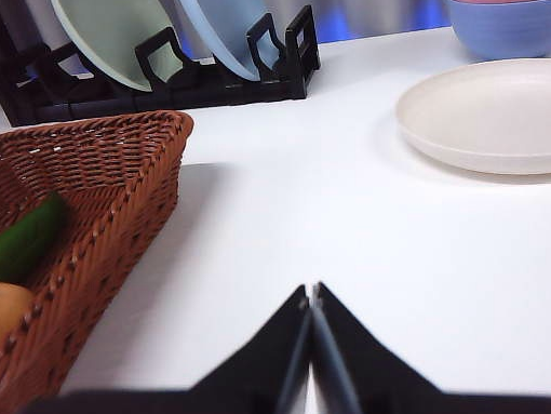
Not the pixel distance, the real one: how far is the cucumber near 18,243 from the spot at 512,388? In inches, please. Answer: 11.7 in
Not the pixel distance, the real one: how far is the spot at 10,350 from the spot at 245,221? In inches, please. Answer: 7.6 in
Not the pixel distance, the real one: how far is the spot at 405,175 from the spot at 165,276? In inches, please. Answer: 7.7 in
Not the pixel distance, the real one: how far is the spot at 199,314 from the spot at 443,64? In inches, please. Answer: 17.3 in
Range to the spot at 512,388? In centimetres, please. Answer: 21.2 cm
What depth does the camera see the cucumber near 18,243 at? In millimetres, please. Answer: 327 mm
